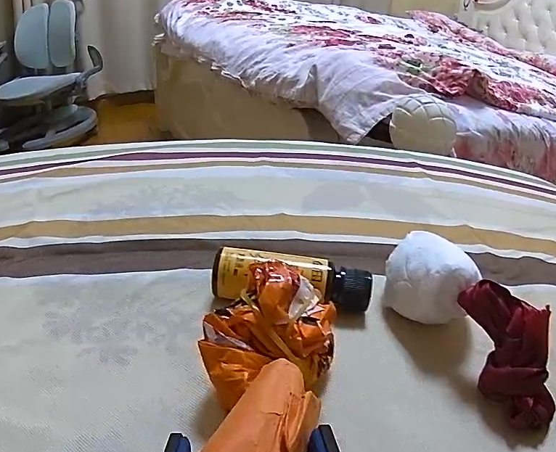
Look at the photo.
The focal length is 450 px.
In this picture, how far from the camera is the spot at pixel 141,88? 103.7 inches
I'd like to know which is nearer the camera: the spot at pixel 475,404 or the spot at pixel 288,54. the spot at pixel 475,404
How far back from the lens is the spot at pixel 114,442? 5.3 inches
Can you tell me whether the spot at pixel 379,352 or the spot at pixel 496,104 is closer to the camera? the spot at pixel 379,352
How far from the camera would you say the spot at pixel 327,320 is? 6.1 inches
